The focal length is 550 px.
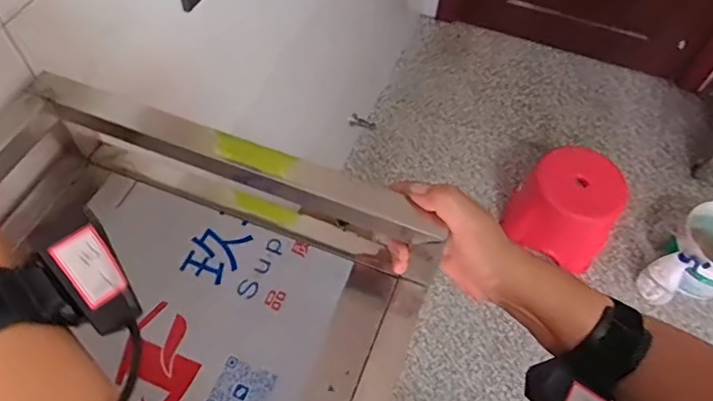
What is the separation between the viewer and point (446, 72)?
6.334 ft

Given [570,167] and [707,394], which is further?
[570,167]

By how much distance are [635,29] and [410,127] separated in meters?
0.80

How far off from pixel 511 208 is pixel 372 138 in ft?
1.62

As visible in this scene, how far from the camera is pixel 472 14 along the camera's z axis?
2.03m

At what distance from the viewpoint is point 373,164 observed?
68.50 inches

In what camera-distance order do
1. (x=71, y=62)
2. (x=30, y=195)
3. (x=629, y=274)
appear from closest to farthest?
(x=30, y=195) < (x=71, y=62) < (x=629, y=274)

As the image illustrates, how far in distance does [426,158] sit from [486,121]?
251 millimetres

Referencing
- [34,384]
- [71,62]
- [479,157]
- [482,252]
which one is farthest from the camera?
[479,157]

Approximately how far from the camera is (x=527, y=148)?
175.5 centimetres

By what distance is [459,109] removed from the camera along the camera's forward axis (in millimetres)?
1830

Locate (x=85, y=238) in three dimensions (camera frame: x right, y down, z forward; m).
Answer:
(-0.148, 0.021, 0.296)

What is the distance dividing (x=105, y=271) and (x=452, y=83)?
5.688 ft

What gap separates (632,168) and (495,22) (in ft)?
2.38

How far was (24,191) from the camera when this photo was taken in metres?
0.48

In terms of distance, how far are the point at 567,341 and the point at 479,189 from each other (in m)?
1.32

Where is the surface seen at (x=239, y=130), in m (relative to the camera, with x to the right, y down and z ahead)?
(-0.190, -0.113, 0.887)

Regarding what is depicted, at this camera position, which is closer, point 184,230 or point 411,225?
point 411,225

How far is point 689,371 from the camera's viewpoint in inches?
15.59

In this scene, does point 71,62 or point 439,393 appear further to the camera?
point 439,393

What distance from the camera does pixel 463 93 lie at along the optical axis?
187.2cm

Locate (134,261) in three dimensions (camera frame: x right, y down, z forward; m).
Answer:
(-0.271, 0.075, 0.663)

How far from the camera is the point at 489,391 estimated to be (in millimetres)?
1356
